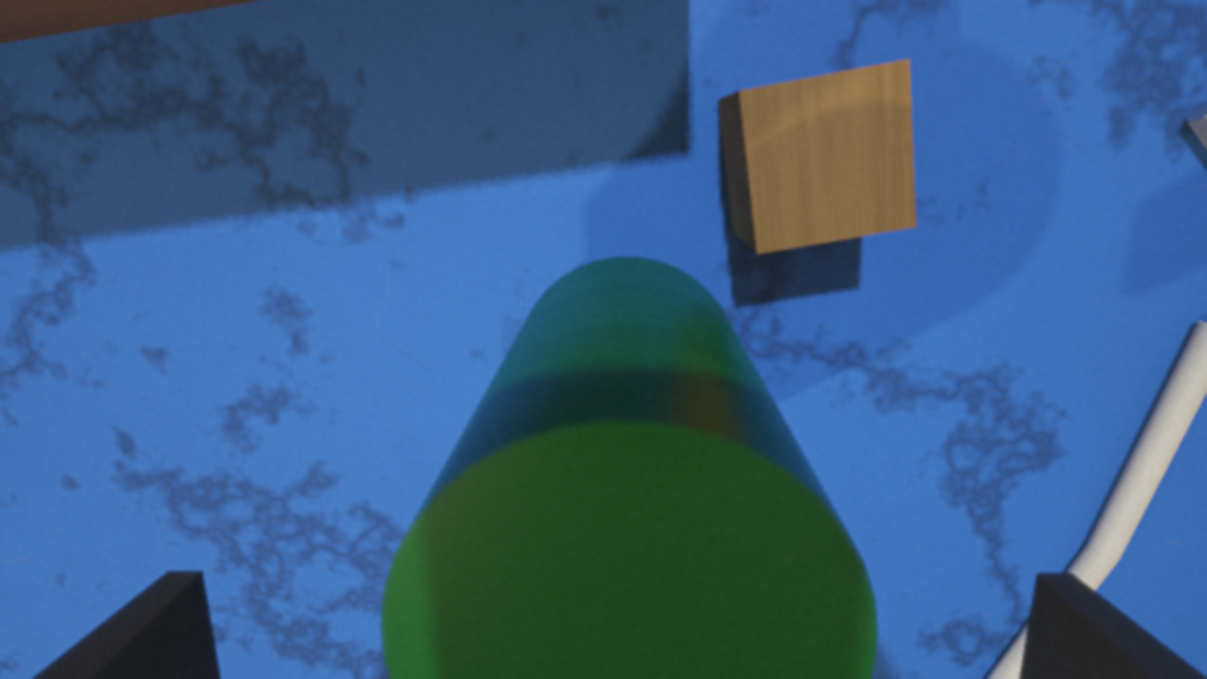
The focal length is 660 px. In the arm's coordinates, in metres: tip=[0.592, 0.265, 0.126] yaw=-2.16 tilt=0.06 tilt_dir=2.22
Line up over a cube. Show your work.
Cube: pixel (821, 157)
Where the gripper would land: (621, 391)
Error right in the image ≈ 0.035 m
Error up in the image ≈ 0.054 m
Image right, in the arm's axes = (cos(yaw), sin(yaw)) = (cos(-2.16), sin(-2.16)) = (-0.556, -0.831)
Image up, in the arm's axes = (-sin(yaw), cos(yaw)) = (0.831, -0.556)
Move = error right × image right + error up × image up = 0.035 × (-0.556, -0.831) + 0.054 × (0.831, -0.556) = (0.025, -0.059) m
New position = tip + move = (0.592, 0.265) + (0.025, -0.059) = (0.617, 0.206) m
Length of the move = √(0.025² + (-0.059)²) = 0.064 m
Already lined up (within 0.02 m)? 0.064 ≥ 0.02, so no
